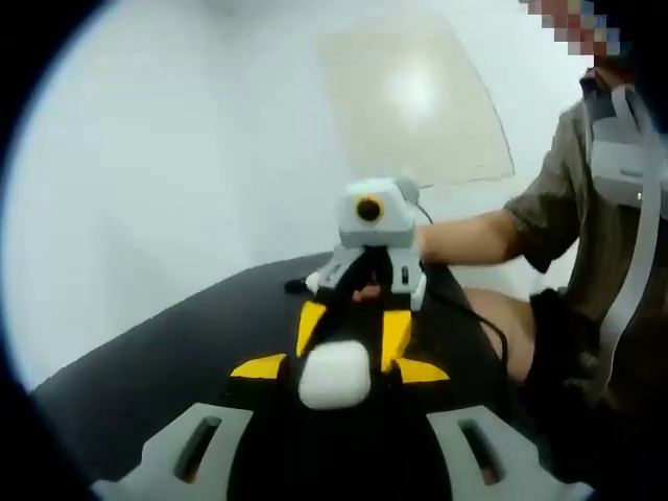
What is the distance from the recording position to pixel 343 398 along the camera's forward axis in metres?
0.106

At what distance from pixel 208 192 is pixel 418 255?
819mm

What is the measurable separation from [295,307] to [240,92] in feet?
3.342

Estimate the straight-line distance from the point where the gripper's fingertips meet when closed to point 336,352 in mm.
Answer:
17

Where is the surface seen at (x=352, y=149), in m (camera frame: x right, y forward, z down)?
(0.036, 0.702, -0.375)

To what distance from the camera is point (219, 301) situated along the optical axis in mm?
429

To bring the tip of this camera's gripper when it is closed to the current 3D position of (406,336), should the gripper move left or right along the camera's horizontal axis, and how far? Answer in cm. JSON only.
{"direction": "right", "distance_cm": 5.0}

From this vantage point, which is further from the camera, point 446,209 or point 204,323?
point 446,209

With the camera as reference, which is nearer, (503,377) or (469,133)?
(503,377)

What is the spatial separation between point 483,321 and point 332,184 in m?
0.689

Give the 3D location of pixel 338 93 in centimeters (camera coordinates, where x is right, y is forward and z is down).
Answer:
(-1.2, 65.4, -61.0)

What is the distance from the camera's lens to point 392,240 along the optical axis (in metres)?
0.218

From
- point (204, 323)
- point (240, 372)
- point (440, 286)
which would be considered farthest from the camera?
point (204, 323)

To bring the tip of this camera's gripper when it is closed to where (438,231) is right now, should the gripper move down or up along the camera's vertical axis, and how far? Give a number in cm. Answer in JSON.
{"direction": "up", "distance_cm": 9.0}

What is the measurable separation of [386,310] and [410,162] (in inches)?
25.46

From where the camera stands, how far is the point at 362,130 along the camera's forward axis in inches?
26.59

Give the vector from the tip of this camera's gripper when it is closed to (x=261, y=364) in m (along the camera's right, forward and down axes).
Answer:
(-0.034, -0.036, -0.001)

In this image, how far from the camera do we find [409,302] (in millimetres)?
169

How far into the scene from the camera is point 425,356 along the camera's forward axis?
0.457ft

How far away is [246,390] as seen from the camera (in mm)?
67

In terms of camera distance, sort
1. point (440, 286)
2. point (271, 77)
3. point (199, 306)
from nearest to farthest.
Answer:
point (440, 286) < point (199, 306) < point (271, 77)

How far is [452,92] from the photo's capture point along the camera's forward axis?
547mm

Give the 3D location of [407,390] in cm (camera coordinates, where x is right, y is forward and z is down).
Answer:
(2.5, 7.2, 5.1)

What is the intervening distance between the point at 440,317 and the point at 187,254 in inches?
28.93

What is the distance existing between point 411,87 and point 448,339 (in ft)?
2.678

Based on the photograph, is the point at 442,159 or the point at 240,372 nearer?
the point at 240,372

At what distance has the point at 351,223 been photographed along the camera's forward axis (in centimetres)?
21.7
